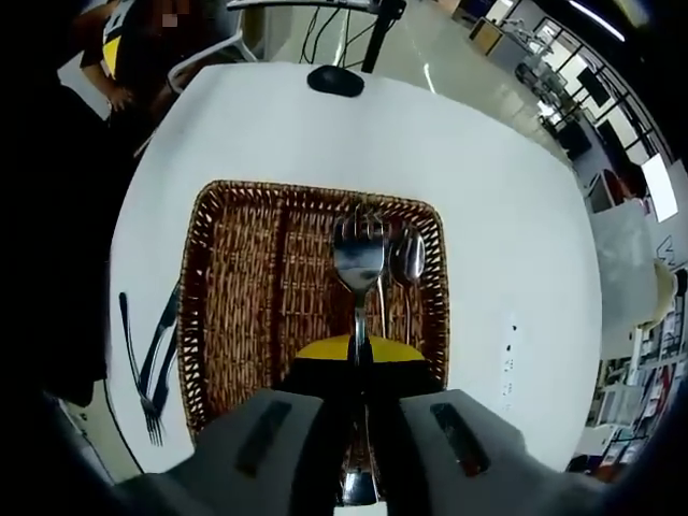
1. Find the depth of the spot at (314, 228). Tell me briefly.
About 24.5 cm.
2. How far away from the viewer does the spot at (370, 119) sit? Tell me briefly.
32.6 cm from the camera.
3. how far apart the spot at (233, 321) and the spot at (234, 344)
Answer in a sentence.
The distance is about 2.4 cm.
4. Find the distance between the spot at (214, 367) and the camera. Answer in a sentence.
The camera is 17.3 cm from the spot at (214, 367).
